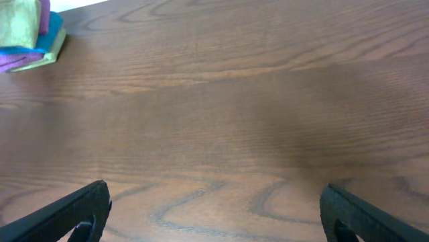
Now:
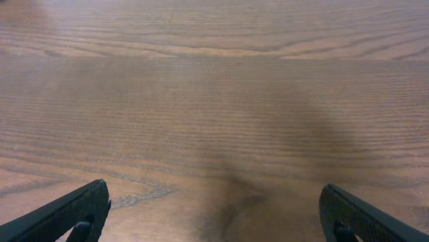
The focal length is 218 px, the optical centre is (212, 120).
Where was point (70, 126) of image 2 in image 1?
[146, 147]
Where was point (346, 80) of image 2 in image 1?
[343, 83]
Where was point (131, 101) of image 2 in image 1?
[183, 123]
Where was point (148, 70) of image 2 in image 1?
[189, 96]
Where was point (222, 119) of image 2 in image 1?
[250, 129]
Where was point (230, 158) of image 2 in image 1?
[259, 157]
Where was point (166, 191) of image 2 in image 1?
[220, 185]
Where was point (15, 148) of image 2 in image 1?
[115, 167]
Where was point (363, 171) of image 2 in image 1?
[356, 155]
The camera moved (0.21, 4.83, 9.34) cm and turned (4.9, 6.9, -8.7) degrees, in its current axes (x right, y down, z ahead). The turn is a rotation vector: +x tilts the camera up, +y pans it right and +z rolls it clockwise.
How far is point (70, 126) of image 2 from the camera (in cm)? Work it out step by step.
In image 1: (146, 147)
Lens distortion: small
Corrected for the turn = (146, 147) rotated by (-4.9, -6.9, 8.7) degrees = (110, 155)
Shift in x = 110 - 70 = 40 px
Pixels from centre = 110 - 212 = -102 px
Depth = (focal length * move right - pixels from centre * move ahead) / shift = (218 * 0.21 - (-102) * 9.34) / 40 = (45.78 - (-952.68)) / 40 = 998.46 / 40 = 25.0 cm
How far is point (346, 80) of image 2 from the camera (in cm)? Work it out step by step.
In image 1: (343, 83)
Lens distortion: small
Corrected for the turn = (343, 83) rotated by (-4.9, -6.9, 8.7) degrees = (311, 120)
Shift in y = 120 - 80 = 40 px
Pixels from centre = 120 - 120 = 0 px
Depth = (focal length * move down - pixels from centre * move ahead) / shift = (218 * 4.83 - 0 * 9.34) / 40 = (1052.94 - 0) / 40 = 1052.94 / 40 = 26.3 cm
